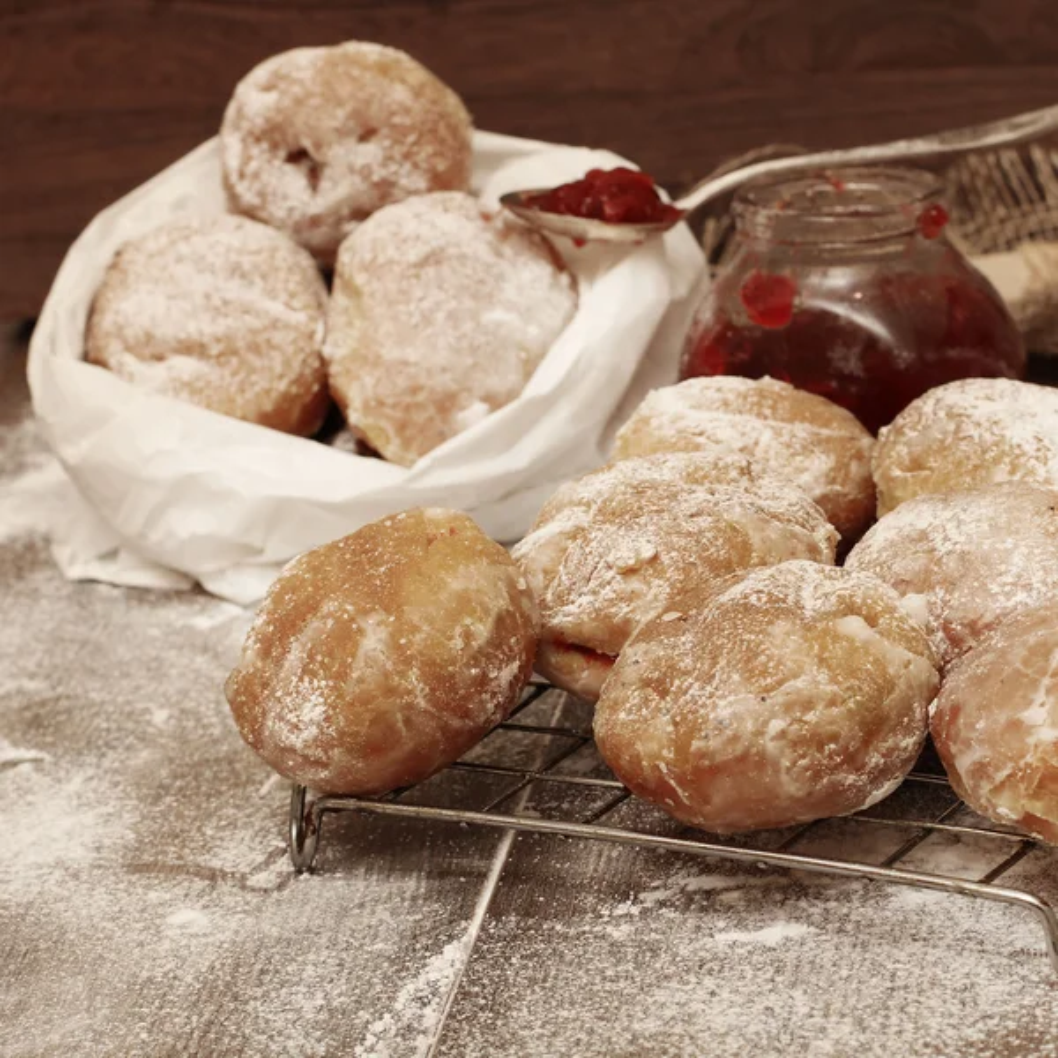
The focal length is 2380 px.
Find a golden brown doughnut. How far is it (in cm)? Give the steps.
Position in the image: (771, 702)
Endpoints: (598, 745), (933, 660)
Apparent size = √((933 - 598)² + (745 - 660)²) = 346 px
Physical size ≈ 8.0 cm
Distance = focal length · physical size / apparent size = 2380 · 8.0 / 346 = 55.0 cm
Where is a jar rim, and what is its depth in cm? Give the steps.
Position in the image: (836, 203)
Endpoints: (732, 208), (940, 193)
Apparent size = √((940 - 732)² + (208 - 193)²) = 209 px
Physical size ≈ 6.6 cm
Distance = focal length · physical size / apparent size = 2380 · 6.6 / 209 = 75.2 cm
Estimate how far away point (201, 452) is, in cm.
73.9
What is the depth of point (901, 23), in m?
1.007
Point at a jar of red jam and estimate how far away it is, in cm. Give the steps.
Position in the image: (850, 295)
Endpoints: (716, 277), (1013, 323)
Apparent size = √((1013 - 716)² + (323 - 277)²) = 301 px
Physical size ≈ 9.2 cm
Distance = focal length · physical size / apparent size = 2380 · 9.2 / 301 = 72.7 cm
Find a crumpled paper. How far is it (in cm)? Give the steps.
Position in the image: (304, 487)
Endpoints: (66, 466), (685, 323)
Apparent size = √((685 - 66)² + (466 - 323)²) = 635 px
Physical size ≈ 20.0 cm
Distance = focal length · physical size / apparent size = 2380 · 20.0 / 635 = 75.0 cm
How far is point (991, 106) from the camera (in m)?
1.014
